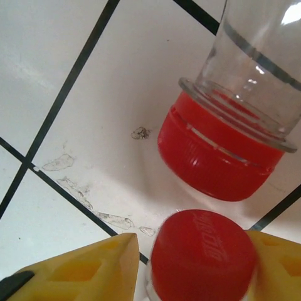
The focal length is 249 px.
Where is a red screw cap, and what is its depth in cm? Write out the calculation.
Location: (202, 253)
Opposite edges: (150, 255), (256, 255)
Span in the image = 256 − 150 = 106 px
Actual span ≈ 3.1 cm
Depth = focal length × actual span / span in the image = 249 × 3.1 / 106 = 7.3 cm
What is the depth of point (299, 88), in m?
0.09
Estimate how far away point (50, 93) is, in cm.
10.7
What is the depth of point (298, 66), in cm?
8.3
